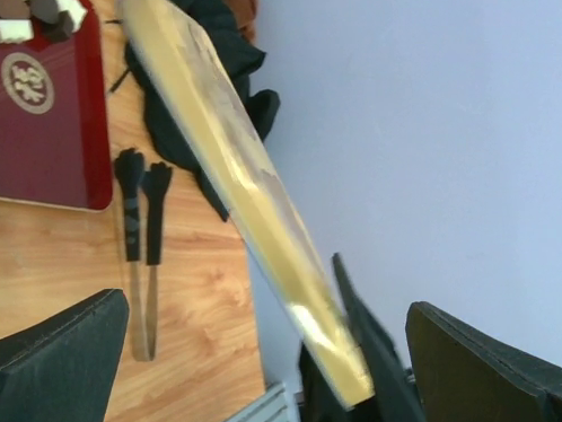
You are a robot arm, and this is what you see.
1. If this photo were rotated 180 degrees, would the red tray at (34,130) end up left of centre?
no
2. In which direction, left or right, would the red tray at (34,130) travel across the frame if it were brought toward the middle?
right
